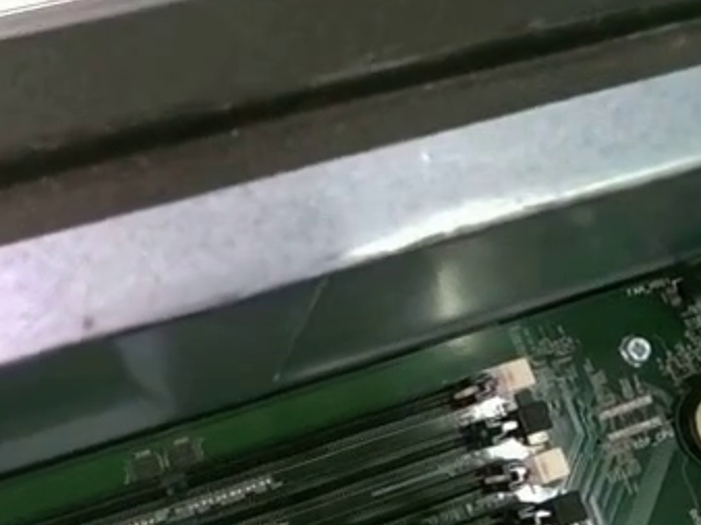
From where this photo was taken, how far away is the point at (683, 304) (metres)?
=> Around 0.218 m.
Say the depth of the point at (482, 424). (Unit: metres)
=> Roughly 0.191 m from the viewpoint.
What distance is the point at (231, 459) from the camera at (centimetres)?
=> I'd say 18.5 cm.
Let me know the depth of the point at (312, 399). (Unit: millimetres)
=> Looks like 192 mm.
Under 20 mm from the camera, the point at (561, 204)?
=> No
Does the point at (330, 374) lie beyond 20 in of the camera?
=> No
